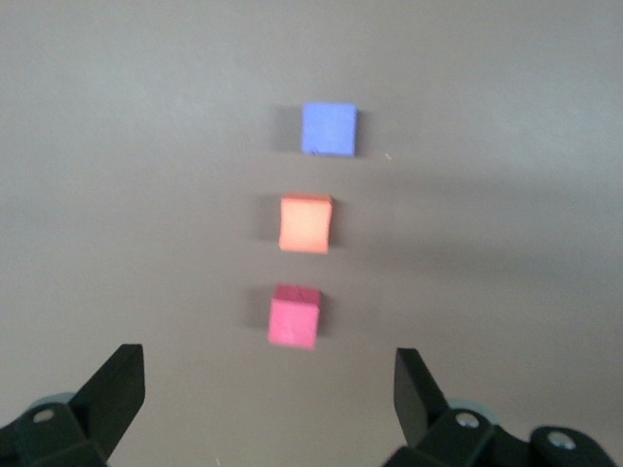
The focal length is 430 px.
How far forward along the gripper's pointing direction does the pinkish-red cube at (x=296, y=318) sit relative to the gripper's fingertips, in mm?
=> 378 millimeters
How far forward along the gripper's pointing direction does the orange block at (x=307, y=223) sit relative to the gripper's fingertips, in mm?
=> 373 millimeters
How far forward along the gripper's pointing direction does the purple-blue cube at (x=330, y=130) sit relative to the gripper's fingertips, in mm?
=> 352 millimeters
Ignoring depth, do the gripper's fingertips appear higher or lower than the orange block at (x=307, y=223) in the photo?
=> Lower
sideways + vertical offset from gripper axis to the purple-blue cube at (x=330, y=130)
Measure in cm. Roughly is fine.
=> 5 centimeters to the right, 13 centimeters up
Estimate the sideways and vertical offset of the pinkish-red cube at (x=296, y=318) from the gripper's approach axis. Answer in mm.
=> 9 millimeters to the right, 109 millimeters down
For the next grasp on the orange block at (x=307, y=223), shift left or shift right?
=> Right
